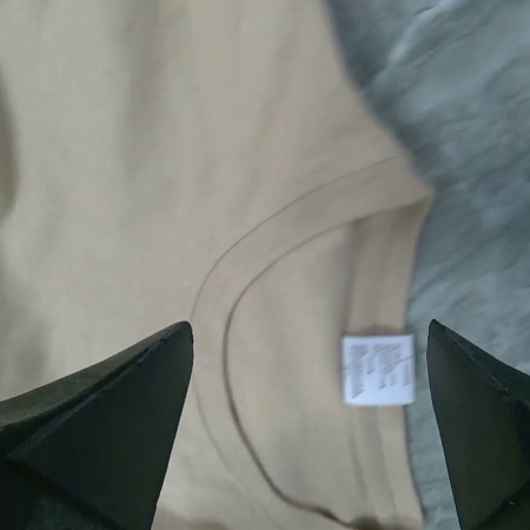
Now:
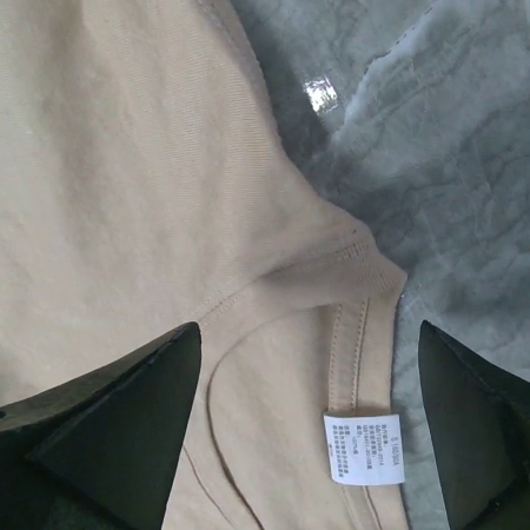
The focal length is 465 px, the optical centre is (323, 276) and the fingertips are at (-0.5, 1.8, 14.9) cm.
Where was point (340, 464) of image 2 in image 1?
[355, 384]
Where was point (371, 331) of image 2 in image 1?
[395, 252]
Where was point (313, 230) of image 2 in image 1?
[353, 157]
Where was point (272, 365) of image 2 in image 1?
[298, 288]
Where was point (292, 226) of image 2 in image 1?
[334, 153]
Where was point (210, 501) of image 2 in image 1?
[210, 443]
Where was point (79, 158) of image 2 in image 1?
[145, 84]
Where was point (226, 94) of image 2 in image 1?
[296, 29]
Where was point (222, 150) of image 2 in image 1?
[285, 78]
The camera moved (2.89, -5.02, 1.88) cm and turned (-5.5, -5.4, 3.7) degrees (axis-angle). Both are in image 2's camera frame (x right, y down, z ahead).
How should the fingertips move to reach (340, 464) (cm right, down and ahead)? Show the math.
Match in image 1: (355, 384)
Lens distortion: small
Without the rotation = (355, 384) rotated by (5.5, 5.4, -3.7) degrees = (404, 335)
Shift in y = 335 - 464 = -129 px
Pixels from centre = 335 - 276 = 59 px
Depth = (focal length · move down - pixels from centre · move ahead) / shift = (465 · (-5.02) - 59 · 1.88) / (-129) = (-2334.3 - 110.92) / (-129) = -2445.22 / (-129) = 19.0 cm
Right of the camera = (x - centre x) · depth / focal length = (340 - 323) · 19.0 / 465 = 0.7 cm
Down from the camera = (y - centre y) · depth / focal length = (464 - 276) · 19.0 / 465 = 7.7 cm
From the fingertips = (right, down, depth) - fingertips = (0.7, 7.7, 19.0) - (-0.5, 1.8, 14.9) = (1.2, 5.9, 4.1) cm
Between the fingers? no
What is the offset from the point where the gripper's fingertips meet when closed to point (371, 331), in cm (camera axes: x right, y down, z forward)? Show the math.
Match in image 1: (395, 252)
Lens distortion: small
Without the rotation = (395, 252) rotated by (5.5, 5.4, -3.7) degrees = (438, 200)
Shift in y = 200 - 331 = -131 px
Pixels from centre = 200 - 276 = -76 px
Depth = (focal length · move down - pixels from centre · move ahead) / shift = (465 · (-5.02) - (-76) · 1.88) / (-131) = (-2334.3 - (-142.88)) / (-131) = -2191.42 / (-131) = 16.7 cm
Right of the camera = (x - centre x) · depth / focal length = (371 - 323) · 16.7 / 465 = 1.7 cm
Down from the camera = (y - centre y) · depth / focal length = (331 - 276) · 16.7 / 465 = 2.0 cm
From the fingertips = (right, down, depth) - fingertips = (1.7, 2.0, 16.7) - (-0.5, 1.8, 14.9) = (2.2, 0.2, 1.8) cm
Between the fingers? maybe
